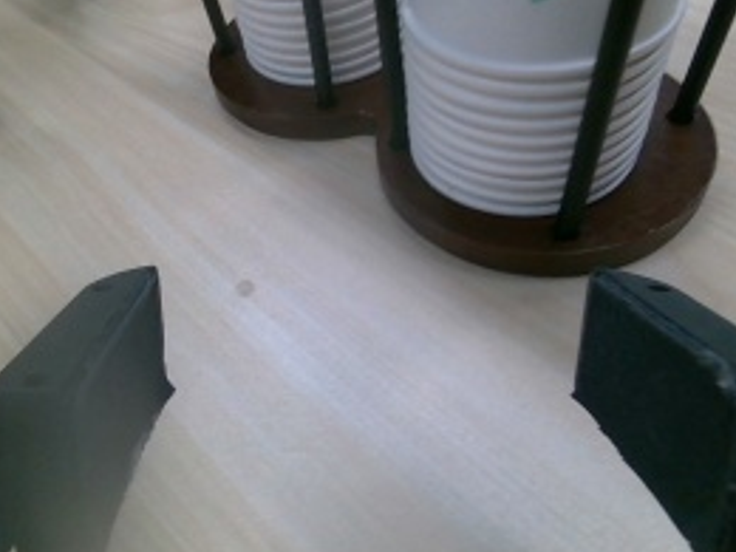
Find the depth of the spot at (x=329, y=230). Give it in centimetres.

21 cm.

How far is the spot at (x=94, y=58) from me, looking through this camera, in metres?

0.29 m.

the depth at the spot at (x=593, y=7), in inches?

5 in.

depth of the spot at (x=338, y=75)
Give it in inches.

9 in.

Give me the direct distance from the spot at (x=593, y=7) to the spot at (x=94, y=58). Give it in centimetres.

25 cm.

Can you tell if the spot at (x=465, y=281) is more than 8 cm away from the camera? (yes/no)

Yes.

